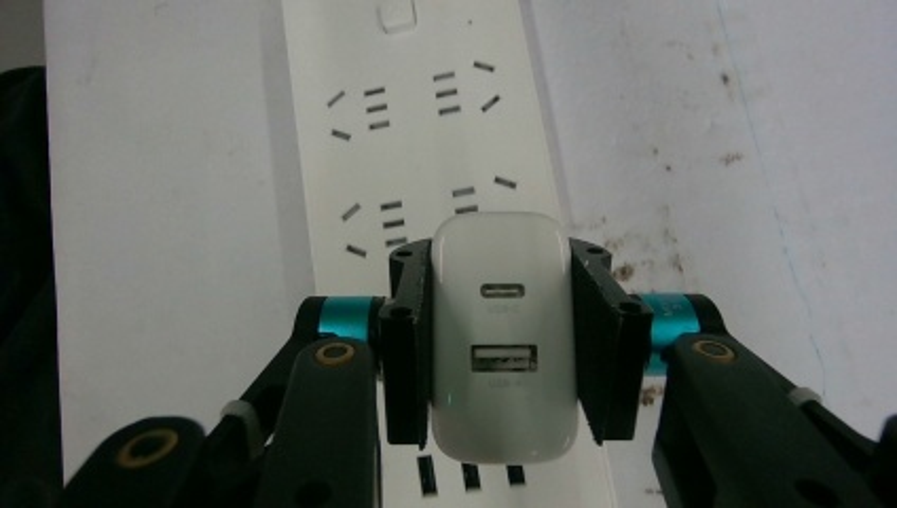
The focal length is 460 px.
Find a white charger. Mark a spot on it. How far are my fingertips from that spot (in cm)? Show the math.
Where the fingertips would meet: pixel (484, 280), depth ≈ 11.2 cm
White charger: pixel (506, 413), depth ≈ 9.3 cm
Ahead = object depth - fingertip depth = 9.3 - 11.2 = -1.9 cm
Right of the fingertips ≈ 0.3 cm
Down from the fingertips ≈ 2.6 cm
Distance = √(ahead² + right² + down²) = √((-1.9)² + 0.3² + 2.6²) = 3.2 cm
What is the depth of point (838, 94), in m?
0.171
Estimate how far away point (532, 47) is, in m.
0.187
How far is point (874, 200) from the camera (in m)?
0.165
